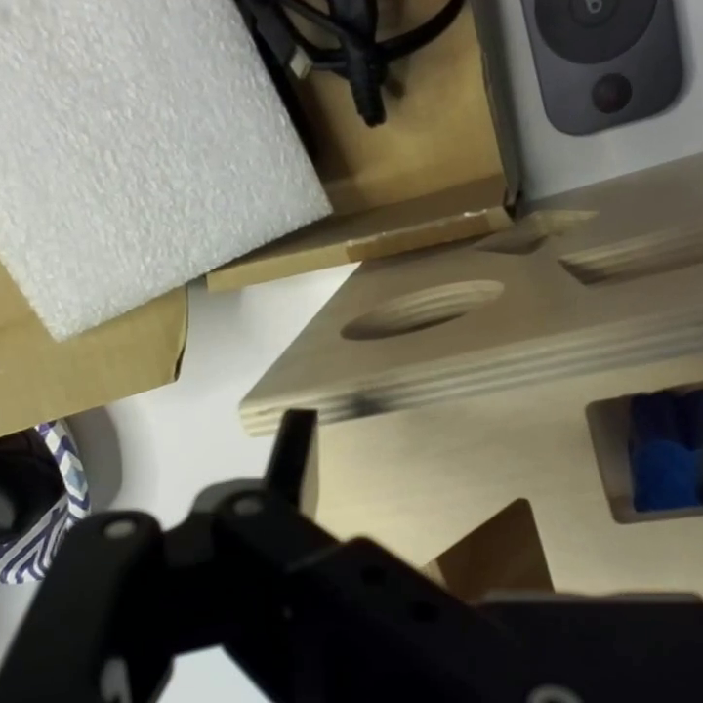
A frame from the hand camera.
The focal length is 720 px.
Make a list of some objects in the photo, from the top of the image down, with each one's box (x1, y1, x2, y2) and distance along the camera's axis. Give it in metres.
- cardboard box: [207, 0, 517, 291], 0.280 m
- gray remote control: [523, 0, 684, 135], 0.247 m
- black cable: [277, 0, 465, 127], 0.233 m

